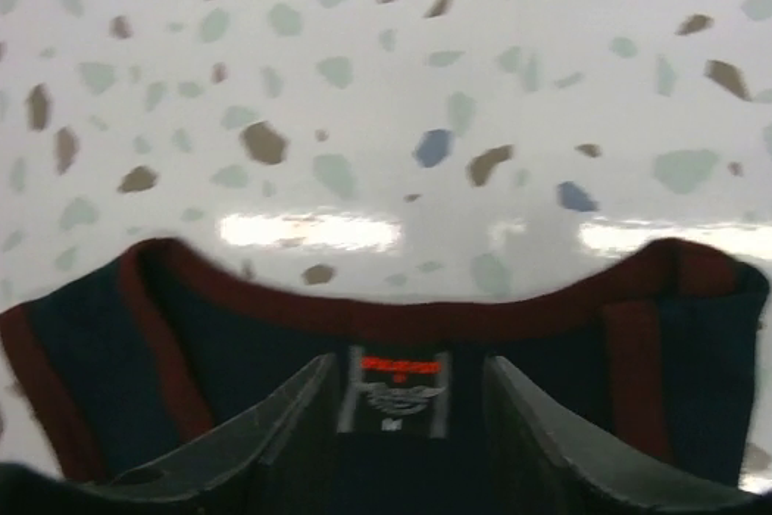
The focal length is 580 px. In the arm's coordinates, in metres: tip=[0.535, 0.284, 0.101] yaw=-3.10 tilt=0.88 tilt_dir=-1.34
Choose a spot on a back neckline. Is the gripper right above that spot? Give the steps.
Back neckline: at (418, 314)
Spot straight below the gripper: (455, 344)
Offset right in the image ~ -0.015 m
Offset up in the image ~ 0.012 m
Image right, in the arm's axes = (cos(yaw), sin(yaw)) = (cos(-3.10), sin(-3.10)) = (-0.999, -0.042)
Image up, in the arm's axes = (-sin(yaw), cos(yaw)) = (0.042, -0.999)
Move = offset right * image right + offset up * image up = -0.015 * (-0.999, -0.042) + 0.012 * (0.042, -0.999) = (0.015, -0.011) m
Target = tip + move = (0.535, 0.284) + (0.015, -0.011) = (0.550, 0.273) m
Distance to move = sqrt(0.015**2 + (-0.011)**2) = 0.019 m
Lined up (within 0.02 m)? 0.019 < 0.02, so yes
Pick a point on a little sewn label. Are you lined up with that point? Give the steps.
Little sewn label: at (397, 387)
Spot straight below the gripper: (455, 344)
Offset right in the image ~ -0.023 m
Offset up in the image ~ -0.018 m
Image right, in the arm's axes = (cos(yaw), sin(yaw)) = (cos(-3.10), sin(-3.10)) = (-0.999, -0.042)
Image up, in the arm's axes = (-sin(yaw), cos(yaw)) = (0.042, -0.999)
Move = offset right * image right + offset up * image up = -0.023 * (-0.999, -0.042) + (-0.018) * (0.042, -0.999) = (0.022, 0.019) m
Target = tip + move = (0.535, 0.284) + (0.022, 0.019) = (0.557, 0.303) m
Distance to move = sqrt(0.022**2 + 0.019**2) = 0.029 m
Lined up (within 0.02 m)? 0.029 >= 0.02, so no
